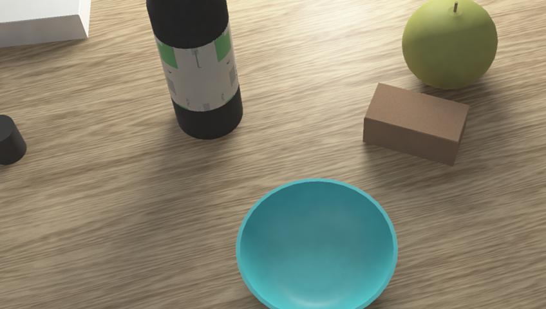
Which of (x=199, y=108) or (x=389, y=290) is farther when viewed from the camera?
(x=199, y=108)

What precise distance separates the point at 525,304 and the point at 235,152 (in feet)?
0.863

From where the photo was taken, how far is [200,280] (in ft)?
1.907

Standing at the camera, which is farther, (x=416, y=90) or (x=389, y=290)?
(x=416, y=90)

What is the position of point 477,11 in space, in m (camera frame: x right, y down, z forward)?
(0.171, -0.119, 0.629)

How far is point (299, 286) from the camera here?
22.39 inches

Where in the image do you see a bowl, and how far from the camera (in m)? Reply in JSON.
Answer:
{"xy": [317, 246], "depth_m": 0.587}

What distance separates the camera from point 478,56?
62.4cm

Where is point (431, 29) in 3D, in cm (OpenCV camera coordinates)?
(13.1, -10.3, 62.5)

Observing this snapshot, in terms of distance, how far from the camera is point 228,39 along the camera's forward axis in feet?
1.923

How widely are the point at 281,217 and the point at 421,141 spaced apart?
13.1cm

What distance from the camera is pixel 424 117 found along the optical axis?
2.018 ft

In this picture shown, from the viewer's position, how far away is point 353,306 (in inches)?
21.29

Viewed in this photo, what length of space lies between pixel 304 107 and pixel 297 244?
0.462 feet

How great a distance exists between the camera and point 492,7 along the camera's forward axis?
73.0cm

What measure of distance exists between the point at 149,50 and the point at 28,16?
11.8cm

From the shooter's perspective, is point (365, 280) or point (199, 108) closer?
point (365, 280)

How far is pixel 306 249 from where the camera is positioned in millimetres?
586

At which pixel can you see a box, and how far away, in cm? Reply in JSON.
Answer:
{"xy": [415, 123], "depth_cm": 61.2}
